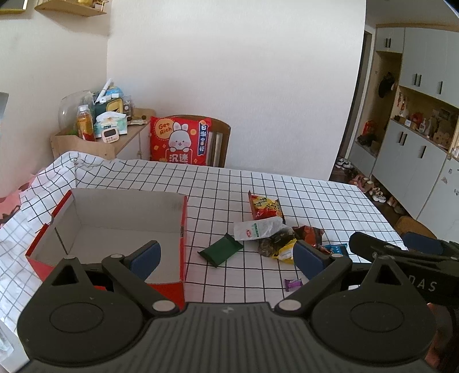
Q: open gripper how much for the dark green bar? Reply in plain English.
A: The width across the dark green bar works out to 1.8 inches.
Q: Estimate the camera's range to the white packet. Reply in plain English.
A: The image puts the white packet at a depth of 18.4 inches.
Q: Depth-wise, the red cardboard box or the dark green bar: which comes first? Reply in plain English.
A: Looking at the red cardboard box and the dark green bar, what sits nearer the lens is the red cardboard box.
